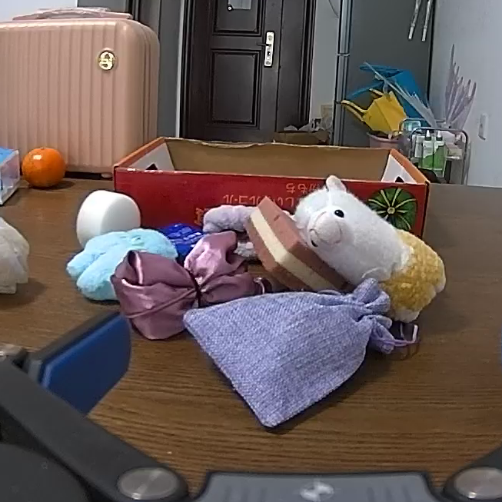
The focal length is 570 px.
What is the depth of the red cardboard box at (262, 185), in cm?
59.2
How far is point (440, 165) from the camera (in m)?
2.287
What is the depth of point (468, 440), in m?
0.282
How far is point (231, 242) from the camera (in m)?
0.433
